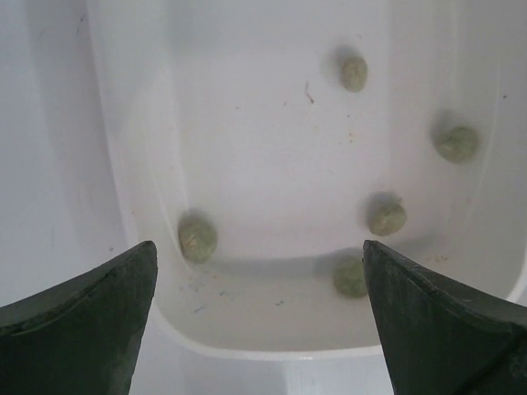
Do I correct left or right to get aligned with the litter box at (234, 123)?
left
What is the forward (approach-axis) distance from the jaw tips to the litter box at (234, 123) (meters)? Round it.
around 0.16 m
